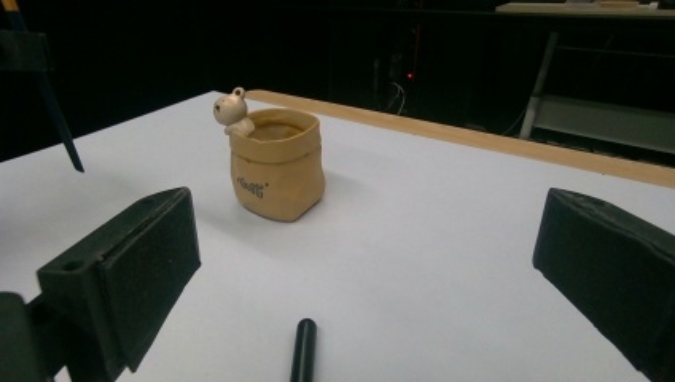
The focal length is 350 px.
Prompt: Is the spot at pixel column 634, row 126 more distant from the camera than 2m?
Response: no

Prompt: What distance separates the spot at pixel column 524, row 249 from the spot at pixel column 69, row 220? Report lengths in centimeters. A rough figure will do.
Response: around 39cm

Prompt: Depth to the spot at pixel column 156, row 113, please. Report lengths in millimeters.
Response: around 544mm

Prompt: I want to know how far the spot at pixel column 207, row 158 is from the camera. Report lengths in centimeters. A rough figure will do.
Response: around 41cm

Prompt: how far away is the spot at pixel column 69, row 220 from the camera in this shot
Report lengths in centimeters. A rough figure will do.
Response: around 31cm

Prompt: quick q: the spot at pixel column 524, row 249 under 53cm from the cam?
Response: yes

